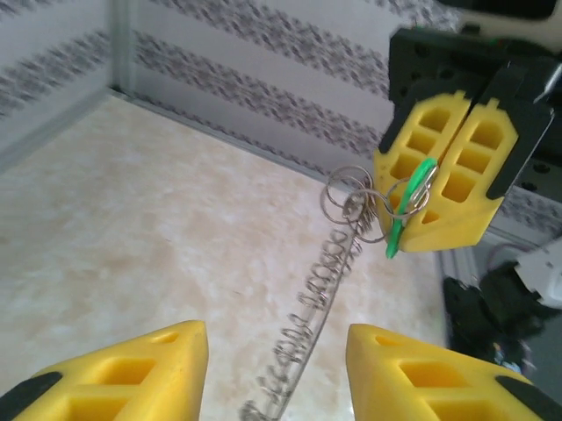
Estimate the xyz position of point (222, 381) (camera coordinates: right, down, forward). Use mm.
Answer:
(-60, 192, 393)

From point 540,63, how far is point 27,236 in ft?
1.741

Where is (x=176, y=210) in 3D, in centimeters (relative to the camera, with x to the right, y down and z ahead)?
(-15.4, -0.4, 54.4)

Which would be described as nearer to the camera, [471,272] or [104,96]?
[471,272]

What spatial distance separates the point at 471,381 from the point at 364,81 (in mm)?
656

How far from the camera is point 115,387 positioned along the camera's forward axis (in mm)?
60

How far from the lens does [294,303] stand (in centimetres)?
49.2

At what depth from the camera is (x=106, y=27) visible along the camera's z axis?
0.663 meters

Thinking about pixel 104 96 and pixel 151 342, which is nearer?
pixel 151 342

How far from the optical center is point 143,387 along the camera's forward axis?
6.1 centimetres

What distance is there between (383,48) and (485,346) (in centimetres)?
50.9

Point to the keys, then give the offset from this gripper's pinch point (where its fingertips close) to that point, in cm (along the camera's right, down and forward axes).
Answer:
(409, 203), offset (5.0, -3.8, 3.5)

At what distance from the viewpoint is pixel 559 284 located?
1.369ft

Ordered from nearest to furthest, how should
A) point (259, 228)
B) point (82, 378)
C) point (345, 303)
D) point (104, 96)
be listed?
point (82, 378) < point (345, 303) < point (259, 228) < point (104, 96)

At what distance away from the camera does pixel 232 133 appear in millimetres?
791

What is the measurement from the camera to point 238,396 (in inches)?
15.29

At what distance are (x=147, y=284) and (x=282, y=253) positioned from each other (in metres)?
0.205

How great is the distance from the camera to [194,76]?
0.723 m
